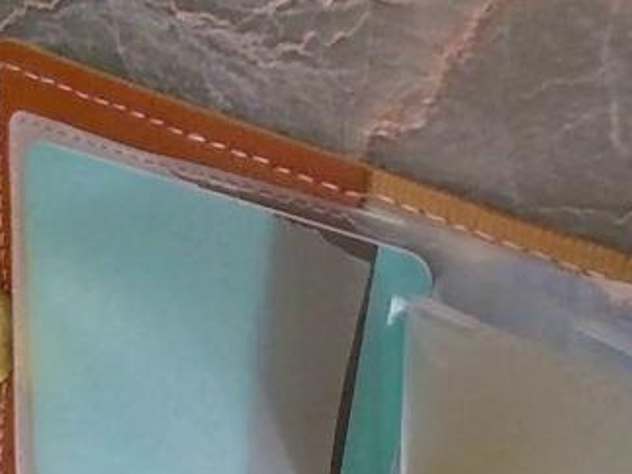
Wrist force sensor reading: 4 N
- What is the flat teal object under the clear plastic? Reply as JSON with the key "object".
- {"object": "card"}
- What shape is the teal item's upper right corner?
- Smoothly rounded
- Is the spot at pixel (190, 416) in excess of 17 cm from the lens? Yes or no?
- no
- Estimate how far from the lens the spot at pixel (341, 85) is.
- About 8.6 cm from the camera.
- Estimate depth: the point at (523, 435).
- It's 7.6 cm away.
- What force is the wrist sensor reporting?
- The wrist sensor is reporting 4 N.
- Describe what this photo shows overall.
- A close-up of part of a brown and tan stitched holder with clear plastic sleeves, lying on a grey surface with pale, stone-like veins. A teal card with a greyish band and a dark line sits in one of the sleeves.
